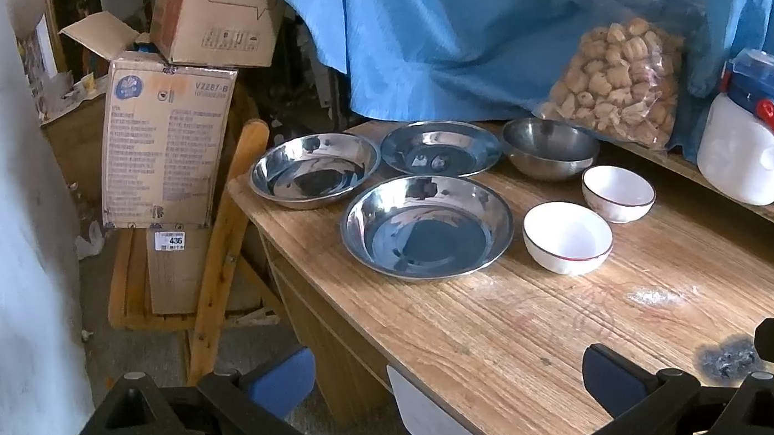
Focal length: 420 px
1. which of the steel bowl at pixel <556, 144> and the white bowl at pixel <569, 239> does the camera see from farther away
The steel bowl, it's more distant.
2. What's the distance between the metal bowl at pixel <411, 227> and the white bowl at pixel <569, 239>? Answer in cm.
My estimate is 15.9 cm.
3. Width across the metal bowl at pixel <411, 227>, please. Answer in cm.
Best guess: 16.4 cm.
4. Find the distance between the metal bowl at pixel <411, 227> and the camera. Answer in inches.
The camera is 16.5 in from the metal bowl at pixel <411, 227>.
